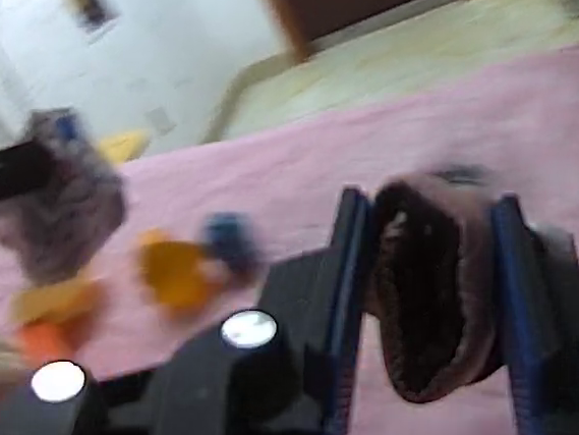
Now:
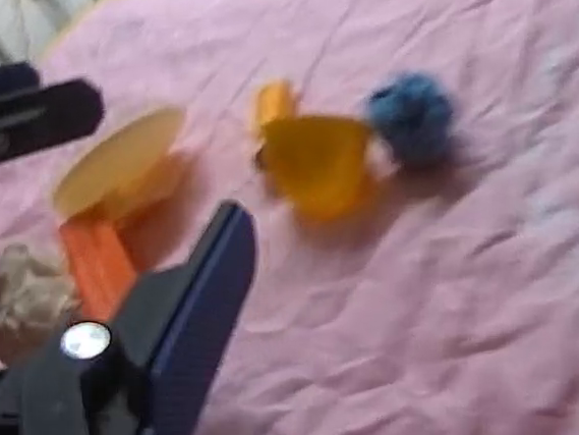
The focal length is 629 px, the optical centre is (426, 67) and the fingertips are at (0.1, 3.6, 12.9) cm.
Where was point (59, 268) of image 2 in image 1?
[22, 349]
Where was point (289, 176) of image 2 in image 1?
[155, 286]
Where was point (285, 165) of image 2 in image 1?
[151, 279]
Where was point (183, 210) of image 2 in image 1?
[99, 317]
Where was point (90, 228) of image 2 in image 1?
[40, 329]
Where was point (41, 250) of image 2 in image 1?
[7, 339]
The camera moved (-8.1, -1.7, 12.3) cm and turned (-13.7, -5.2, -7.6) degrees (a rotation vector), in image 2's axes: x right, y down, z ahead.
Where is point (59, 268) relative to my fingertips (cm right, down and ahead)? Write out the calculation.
In image 1: (22, 349)
Lens distortion: too large to triangulate
Estimated depth: about 19.2 cm
Right of the camera: about -13.4 cm
Down from the camera: about 7.3 cm
From the fingertips = (right, down, depth) - fingertips = (-13.4, 7.3, 19.2) - (0.1, 3.6, 12.9) = (-13.5, 3.7, 6.3) cm
Would closing now pinch that exact spot? no
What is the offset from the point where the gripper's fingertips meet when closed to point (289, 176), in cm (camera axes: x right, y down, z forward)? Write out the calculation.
In image 1: (155, 286)
Lens distortion: too large to triangulate
Estimated depth: about 22.2 cm
Right of the camera: about -5.0 cm
Down from the camera: about 4.0 cm
From the fingertips = (right, down, depth) - fingertips = (-5.0, 4.0, 22.2) - (0.1, 3.6, 12.9) = (-5.1, 0.4, 9.3) cm
Would closing now pinch that exact spot? no
